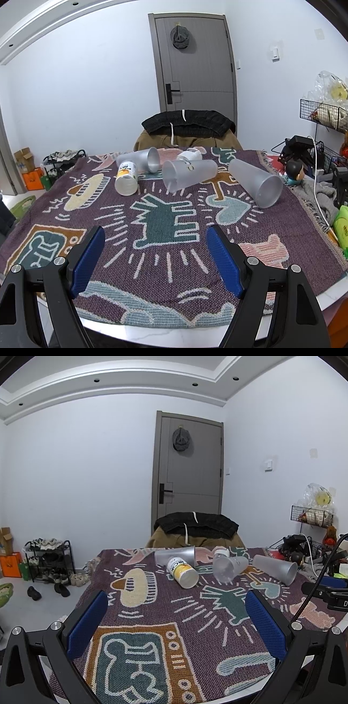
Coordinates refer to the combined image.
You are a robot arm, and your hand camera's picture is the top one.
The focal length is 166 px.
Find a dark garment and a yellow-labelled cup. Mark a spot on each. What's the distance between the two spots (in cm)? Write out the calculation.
Dark garment: pixel (188, 124), depth ≈ 80.1 cm
Yellow-labelled cup: pixel (127, 177), depth ≈ 42.7 cm
Gap across the image ≈ 37.6 cm
Depth gap = 80.1 - 42.7 = 37.4 cm
Total distance = √(gap across the image² + depth gap²) = √(37.6² + 37.4²) = 53.0 cm
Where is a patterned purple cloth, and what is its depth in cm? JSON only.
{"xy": [105, 222], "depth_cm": 36.2}
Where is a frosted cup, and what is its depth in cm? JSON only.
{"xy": [256, 183], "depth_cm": 32.4}
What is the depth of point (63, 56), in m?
1.344
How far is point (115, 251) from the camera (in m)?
0.286
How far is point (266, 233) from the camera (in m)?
0.260
